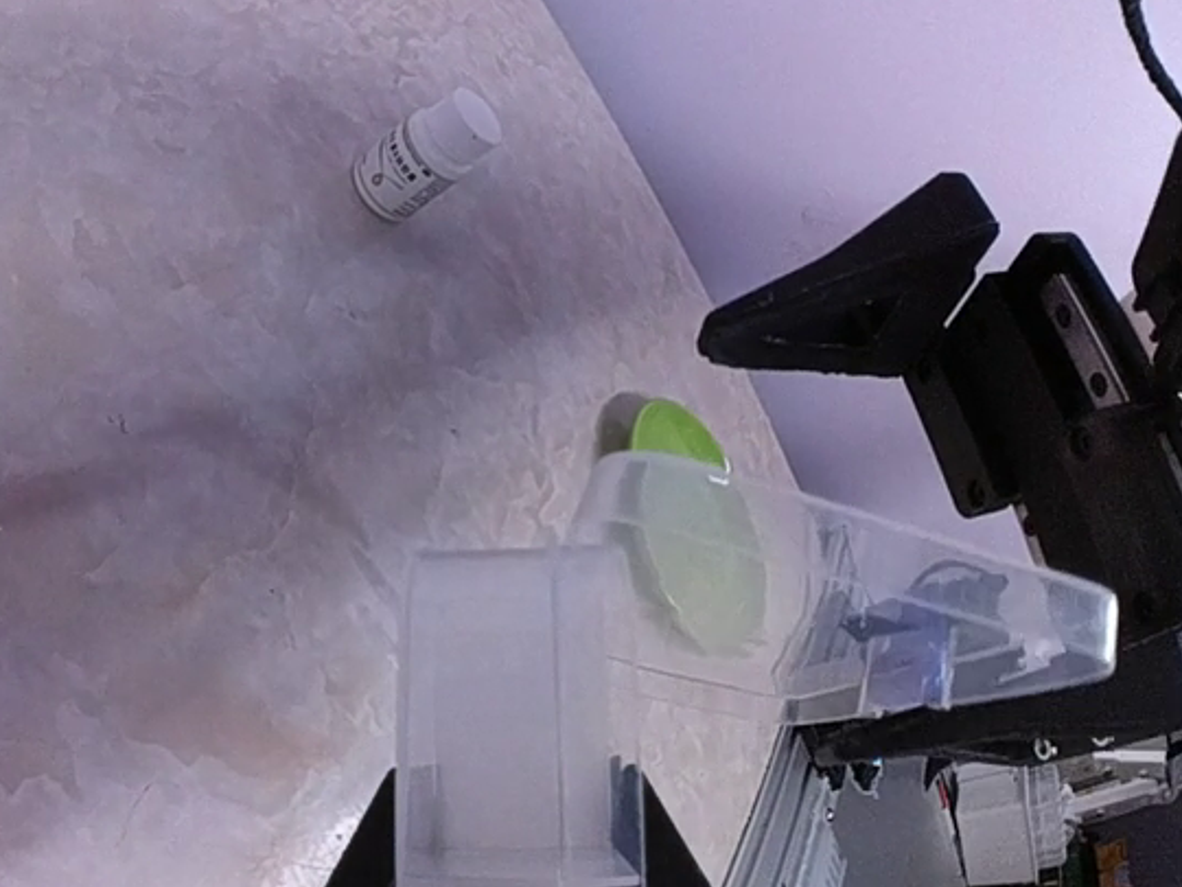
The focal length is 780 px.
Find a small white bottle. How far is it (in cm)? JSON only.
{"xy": [445, 139], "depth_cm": 28.8}
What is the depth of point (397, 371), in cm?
28.9
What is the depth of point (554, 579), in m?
0.090
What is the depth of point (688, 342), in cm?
56.0
